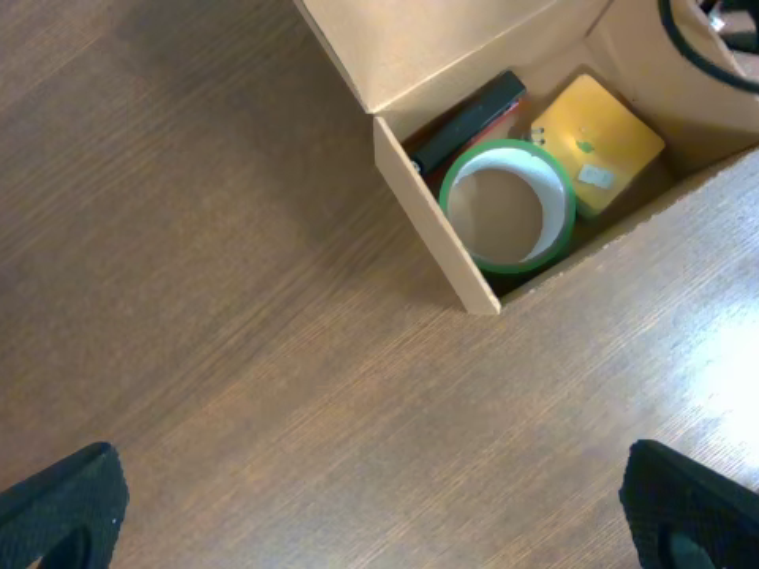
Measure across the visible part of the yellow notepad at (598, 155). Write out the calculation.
Physical span ≈ 7.9 cm
Endpoints: (549, 108), (628, 183)
Apparent span = √((628 − 549)² + (183 − 108)²) = 109 px
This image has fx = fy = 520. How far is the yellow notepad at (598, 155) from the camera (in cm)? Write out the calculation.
Depth = focal length × physical span ÷ apparent span = 520 × 7.9 ÷ 109 = 37.7 cm
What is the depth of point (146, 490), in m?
0.384
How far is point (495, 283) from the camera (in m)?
0.380
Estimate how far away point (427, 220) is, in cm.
31.2
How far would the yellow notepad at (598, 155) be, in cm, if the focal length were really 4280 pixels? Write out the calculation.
Depth = focal length × physical span ÷ apparent span = 4280 × 7.9 ÷ 109 = 310.2 cm
